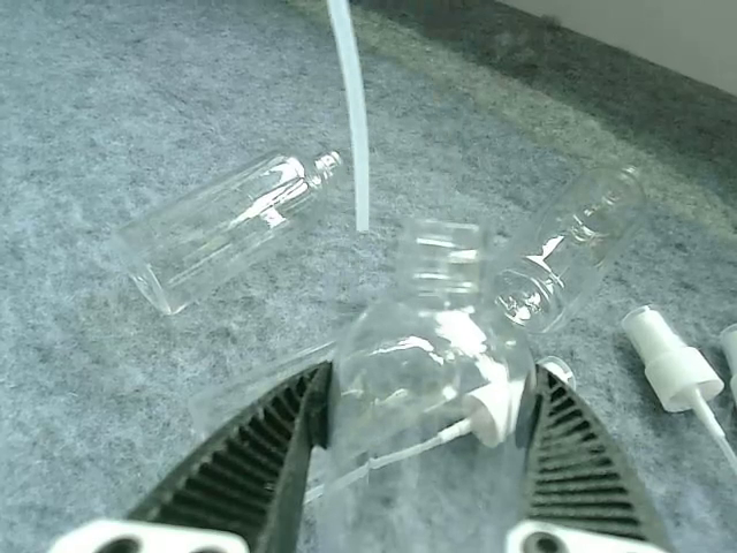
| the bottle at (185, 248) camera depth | 249 millimeters |
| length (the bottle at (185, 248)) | 123 millimeters |
